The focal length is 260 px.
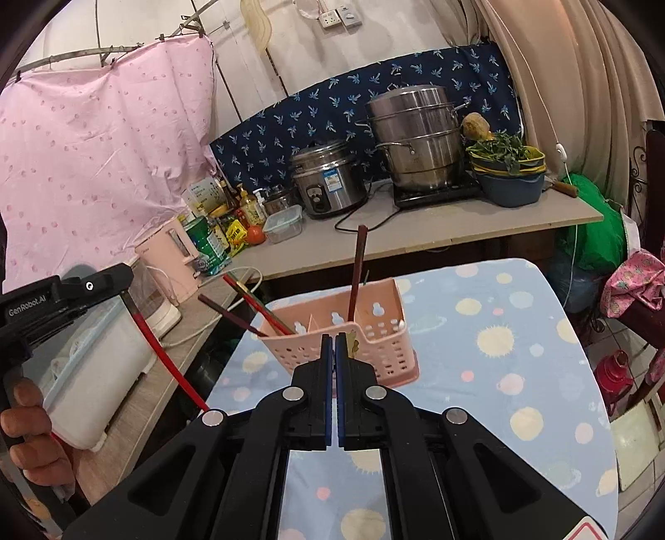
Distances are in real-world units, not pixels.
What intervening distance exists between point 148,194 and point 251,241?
0.49m

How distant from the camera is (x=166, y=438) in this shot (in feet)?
1.96

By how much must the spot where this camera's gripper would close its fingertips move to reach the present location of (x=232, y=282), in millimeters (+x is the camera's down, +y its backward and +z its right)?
(-32, -206, -141)

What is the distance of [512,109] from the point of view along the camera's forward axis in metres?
0.65

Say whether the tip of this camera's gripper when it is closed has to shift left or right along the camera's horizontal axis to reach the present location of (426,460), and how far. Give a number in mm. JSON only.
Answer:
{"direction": "right", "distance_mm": 21}

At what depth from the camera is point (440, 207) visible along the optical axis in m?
0.71

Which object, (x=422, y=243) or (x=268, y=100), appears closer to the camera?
(x=422, y=243)

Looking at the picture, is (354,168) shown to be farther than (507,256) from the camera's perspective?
Yes

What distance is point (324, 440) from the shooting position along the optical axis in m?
0.07

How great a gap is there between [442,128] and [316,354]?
0.68 meters

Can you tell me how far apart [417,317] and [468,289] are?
11.9 centimetres

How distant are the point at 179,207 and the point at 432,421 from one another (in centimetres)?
122.5

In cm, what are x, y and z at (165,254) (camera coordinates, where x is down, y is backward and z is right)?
(-7.8, -67.4, -52.6)

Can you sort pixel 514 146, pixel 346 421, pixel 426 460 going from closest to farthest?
pixel 426 460, pixel 346 421, pixel 514 146

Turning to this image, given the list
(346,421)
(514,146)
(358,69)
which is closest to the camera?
(346,421)

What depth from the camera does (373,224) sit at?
76.8 cm

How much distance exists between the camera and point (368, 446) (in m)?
0.07

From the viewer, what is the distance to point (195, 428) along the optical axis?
5.8 cm

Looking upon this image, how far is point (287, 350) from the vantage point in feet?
1.06

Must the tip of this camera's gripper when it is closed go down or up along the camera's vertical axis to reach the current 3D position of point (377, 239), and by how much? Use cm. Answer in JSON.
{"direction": "up", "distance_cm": 14.4}

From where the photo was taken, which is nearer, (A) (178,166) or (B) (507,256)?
(B) (507,256)

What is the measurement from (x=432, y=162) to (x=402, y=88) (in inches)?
9.47

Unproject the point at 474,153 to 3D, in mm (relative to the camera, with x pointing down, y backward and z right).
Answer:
(-367, -603, 407)

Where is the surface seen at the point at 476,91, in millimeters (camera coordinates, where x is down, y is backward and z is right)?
(-749, -700, 567)

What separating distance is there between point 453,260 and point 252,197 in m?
0.89

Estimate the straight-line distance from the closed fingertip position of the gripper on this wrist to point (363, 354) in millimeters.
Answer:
194

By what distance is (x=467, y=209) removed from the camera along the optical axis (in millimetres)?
652
